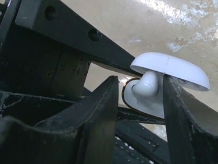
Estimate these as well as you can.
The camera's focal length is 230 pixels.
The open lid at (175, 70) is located 0.03 m from the end effector's fingertips.
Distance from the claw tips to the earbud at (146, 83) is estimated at 0.01 m.
